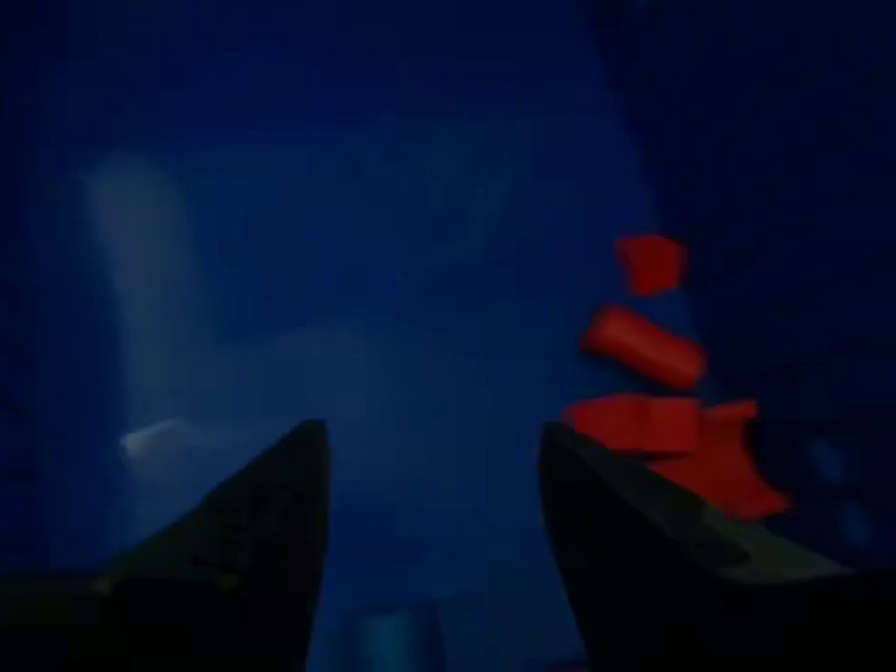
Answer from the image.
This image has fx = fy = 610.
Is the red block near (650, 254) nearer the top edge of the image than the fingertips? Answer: Yes.
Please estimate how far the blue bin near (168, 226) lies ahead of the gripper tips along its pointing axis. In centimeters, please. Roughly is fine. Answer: 27 cm along the approach axis.
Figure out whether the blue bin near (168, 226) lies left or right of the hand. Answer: Pretty sure it's left.
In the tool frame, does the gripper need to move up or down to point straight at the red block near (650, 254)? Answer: It's down in the gripper's frame.
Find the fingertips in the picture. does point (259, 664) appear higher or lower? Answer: Point (259, 664) is lower in the picture.
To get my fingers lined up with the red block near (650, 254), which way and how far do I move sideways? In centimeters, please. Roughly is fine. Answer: Something like 17 cm to the right.
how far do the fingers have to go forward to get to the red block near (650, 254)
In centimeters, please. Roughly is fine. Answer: About 28 cm, forward only.
